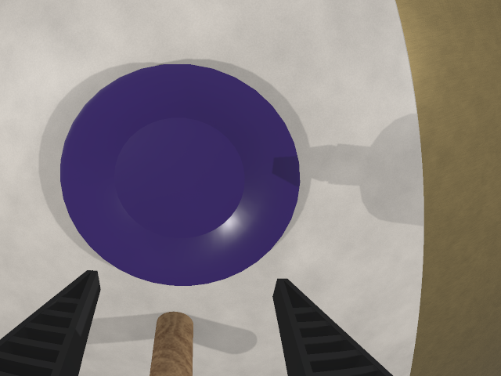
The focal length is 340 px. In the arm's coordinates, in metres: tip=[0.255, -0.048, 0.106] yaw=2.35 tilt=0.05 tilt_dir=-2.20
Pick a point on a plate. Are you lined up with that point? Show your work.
Plate: pixel (179, 175)
Where the gripper would land: (193, 163)
Error right in the image ≈ -0.008 m
Error up in the image ≈ -0.009 m
Image right, in the arm's axes = (cos(yaw), sin(yaw)) = (cos(2.35), sin(2.35)) = (-0.703, 0.711)
Image up, in the arm's axes = (-sin(yaw), cos(yaw)) = (-0.711, -0.703)
Move = error right * image right + error up * image up = -0.008 * (-0.703, 0.711) + (-0.009) * (-0.711, -0.703) = (0.012, 0.001) m
Goal = tip + move = (0.255, -0.048) + (0.012, 0.001) = (0.267, -0.047) m
Distance to move = sqrt(0.012^2 + 0.001^2) = 0.012 m
Lined up (within 0.02 m)? 0.012 < 0.02, so yes
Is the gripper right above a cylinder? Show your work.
Cylinder: pixel (173, 345)
Where the gripper would land: (193, 163)
Error right in the image ≈ -0.009 m
Error up in the image ≈ -0.133 m
Image right, in the arm's axes = (cos(yaw), sin(yaw)) = (cos(2.35), sin(2.35)) = (-0.703, 0.711)
Image up, in the arm's axes = (-sin(yaw), cos(yaw)) = (-0.711, -0.703)
Move = error right * image right + error up * image up = -0.009 * (-0.703, 0.711) + (-0.133) * (-0.711, -0.703) = (0.101, 0.087) m
Goal = tip + move = (0.255, -0.048) + (0.101, 0.087) = (0.356, 0.039) m
Distance to move = sqrt(0.101^2 + 0.087^2) = 0.133 m
Lined up (within 0.02 m)? 0.133 >= 0.02, so no
